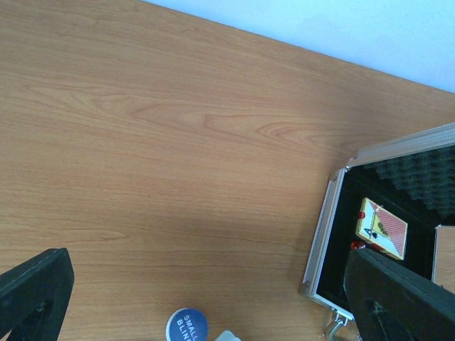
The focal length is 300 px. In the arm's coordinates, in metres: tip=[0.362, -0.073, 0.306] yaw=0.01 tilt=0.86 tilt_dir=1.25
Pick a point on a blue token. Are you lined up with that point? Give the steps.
Blue token: pixel (188, 323)
Spot straight below the gripper: (120, 271)
Offset right in the image ≈ 0.082 m
Offset up in the image ≈ -0.056 m
Image right, in the arm's axes = (cos(yaw), sin(yaw)) = (cos(0.01), sin(0.01)) = (1.000, 0.010)
Image up, in the arm's axes = (-sin(yaw), cos(yaw)) = (-0.010, 1.000)
Move = offset right × image right + offset up × image up = 0.082 × (1.000, 0.010) + (-0.056) × (-0.010, 1.000) = (0.083, -0.055) m
Goal = tip + move = (0.362, -0.073) + (0.083, -0.055) = (0.445, -0.128) m
Distance to move = √(0.083² + (-0.055)²) = 0.100 m
Lined up (within 0.02 m)? 0.100 ≥ 0.02, so no
